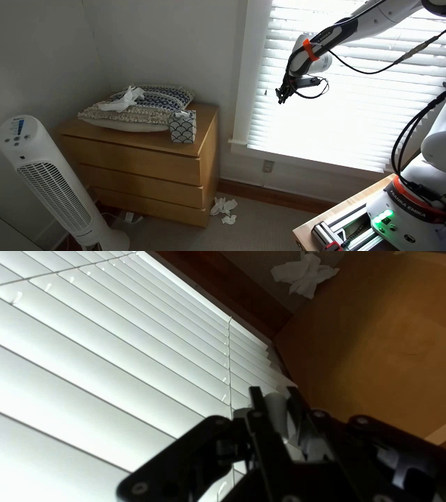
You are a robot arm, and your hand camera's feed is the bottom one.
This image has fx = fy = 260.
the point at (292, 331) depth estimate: 1.032 metres
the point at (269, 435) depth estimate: 0.103 metres
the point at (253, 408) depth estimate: 0.135 metres
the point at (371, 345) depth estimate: 0.639 metres
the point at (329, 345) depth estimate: 0.782 metres
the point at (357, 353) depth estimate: 0.670 metres
